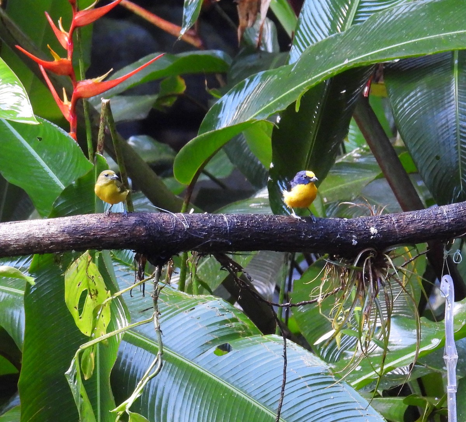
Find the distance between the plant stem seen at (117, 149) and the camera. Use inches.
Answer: About 47.1 inches
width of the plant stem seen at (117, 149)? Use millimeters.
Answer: About 11 millimeters
